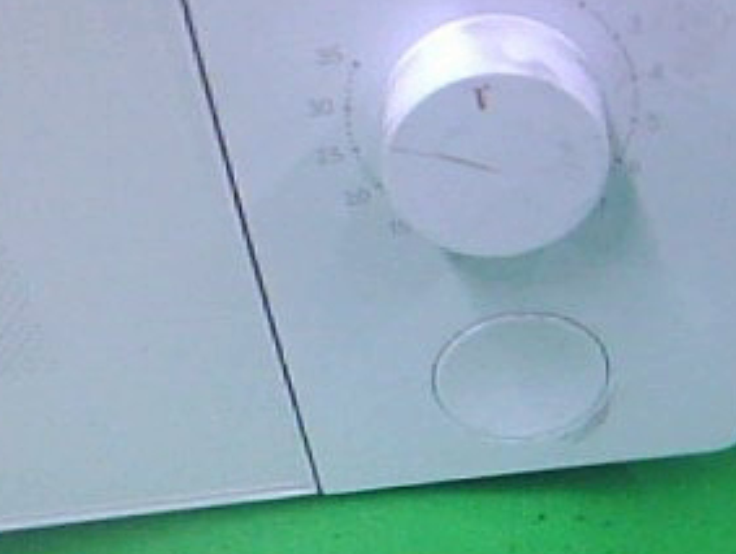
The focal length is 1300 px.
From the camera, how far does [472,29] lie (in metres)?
0.202

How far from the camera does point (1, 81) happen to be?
21.5 cm

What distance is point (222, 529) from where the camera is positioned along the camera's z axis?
28.9 centimetres

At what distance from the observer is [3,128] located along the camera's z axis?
0.221m

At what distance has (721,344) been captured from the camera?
24.8 cm

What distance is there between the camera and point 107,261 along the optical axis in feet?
0.778

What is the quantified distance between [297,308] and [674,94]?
79 millimetres

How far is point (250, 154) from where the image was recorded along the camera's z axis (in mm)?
221

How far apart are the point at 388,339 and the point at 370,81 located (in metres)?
0.055

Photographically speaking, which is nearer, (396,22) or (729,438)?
(396,22)

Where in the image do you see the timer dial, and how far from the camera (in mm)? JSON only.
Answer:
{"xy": [500, 133], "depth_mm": 200}

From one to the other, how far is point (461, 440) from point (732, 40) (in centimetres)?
10.0

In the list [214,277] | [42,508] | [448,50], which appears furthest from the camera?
[42,508]

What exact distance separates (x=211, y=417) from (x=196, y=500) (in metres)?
0.027

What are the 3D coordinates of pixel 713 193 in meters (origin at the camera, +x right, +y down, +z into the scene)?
(0.061, -0.015, 0.226)

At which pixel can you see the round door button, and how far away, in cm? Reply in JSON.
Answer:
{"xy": [526, 383], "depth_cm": 25.3}

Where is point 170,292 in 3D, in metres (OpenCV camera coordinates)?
(-0.036, 0.003, 0.241)

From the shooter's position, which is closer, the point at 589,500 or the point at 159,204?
the point at 159,204

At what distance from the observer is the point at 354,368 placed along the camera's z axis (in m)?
0.251
